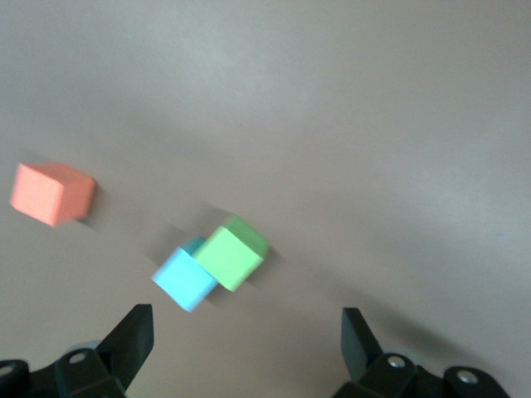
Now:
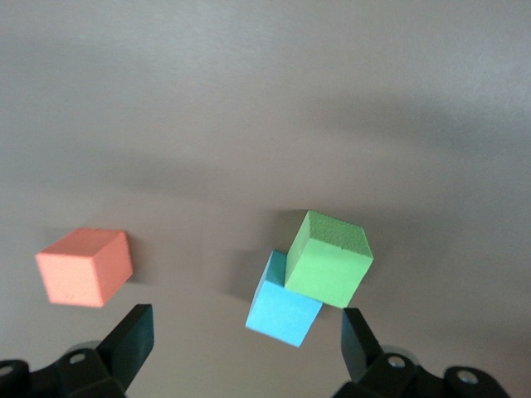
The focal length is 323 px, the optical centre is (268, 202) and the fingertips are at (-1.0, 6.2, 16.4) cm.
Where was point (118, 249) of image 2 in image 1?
[84, 190]
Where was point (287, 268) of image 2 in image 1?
[202, 248]
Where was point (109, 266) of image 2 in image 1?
[71, 199]
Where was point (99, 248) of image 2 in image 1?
[70, 182]
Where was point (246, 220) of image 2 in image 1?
[186, 205]
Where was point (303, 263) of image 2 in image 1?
[214, 244]
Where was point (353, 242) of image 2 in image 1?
[253, 243]
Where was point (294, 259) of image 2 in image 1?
[210, 241]
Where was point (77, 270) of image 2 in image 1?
[46, 190]
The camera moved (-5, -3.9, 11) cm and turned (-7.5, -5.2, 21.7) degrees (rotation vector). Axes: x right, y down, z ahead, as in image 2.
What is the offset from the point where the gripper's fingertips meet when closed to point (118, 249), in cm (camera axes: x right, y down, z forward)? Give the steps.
Match in image 1: (84, 190)
Lens distortion: small
Corrected for the turn = (84, 190) rotated by (7.5, 5.2, -21.7) degrees = (121, 211)
Disparity in y = 211 - 249 = -38 px
Pixels from centre = 211 - 202 = 9 px
Depth = (focal length * move down - pixels from centre * move ahead) / disparity = (323 * (-3.9) - 9 * 11) / (-38) = (-1259.7 - 99) / (-38) = -1358.7 / (-38) = 35.8 cm
Right of the camera ≈ -16.8 cm
Down from the camera ≈ 5.2 cm
From the fingertips = (right, down, depth) - fingertips = (-16.8, 5.2, 35.8) - (-1.0, 6.2, 16.4) = (-15.8, -1.0, 19.4) cm
Would the fingertips close on that exact spot? no
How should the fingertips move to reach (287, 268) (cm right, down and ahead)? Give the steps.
Match in image 1: (202, 248)
Lens distortion: small
Corrected for the turn = (202, 248) rotated by (7.5, 5.2, -21.7) degrees = (245, 221)
Disparity in y = 221 - 268 = -47 px
Pixels from centre = 221 - 202 = 19 px
Depth = (focal length * move down - pixels from centre * move ahead) / disparity = (323 * (-3.9) - 19 * 11) / (-47) = (-1259.7 - 209) / (-47) = -1468.7 / (-47) = 31.2 cm
Right of the camera = (x - centre x) * depth / focal length = (287 - 268) * 31.2 / 323 = 1.8 cm
Down from the camera = (y - centre y) * depth / focal length = (268 - 202) * 31.2 / 323 = 6.4 cm
From the fingertips = (right, down, depth) - fingertips = (1.8, 6.4, 31.2) - (-1.0, 6.2, 16.4) = (2.8, 0.2, 14.8) cm
Would the fingertips close on that exact spot? no
